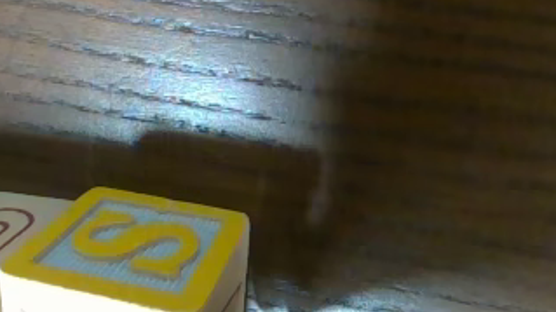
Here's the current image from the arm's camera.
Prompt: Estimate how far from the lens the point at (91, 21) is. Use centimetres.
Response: 9.1 centimetres.

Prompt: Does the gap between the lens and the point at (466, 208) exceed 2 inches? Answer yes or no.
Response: Yes.

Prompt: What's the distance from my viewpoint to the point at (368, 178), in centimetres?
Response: 9.1 centimetres.

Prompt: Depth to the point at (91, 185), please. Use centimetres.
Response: 10.2 centimetres.

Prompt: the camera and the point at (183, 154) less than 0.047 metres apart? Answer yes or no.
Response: No.

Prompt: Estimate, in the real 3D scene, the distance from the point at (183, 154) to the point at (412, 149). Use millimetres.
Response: 38 millimetres.

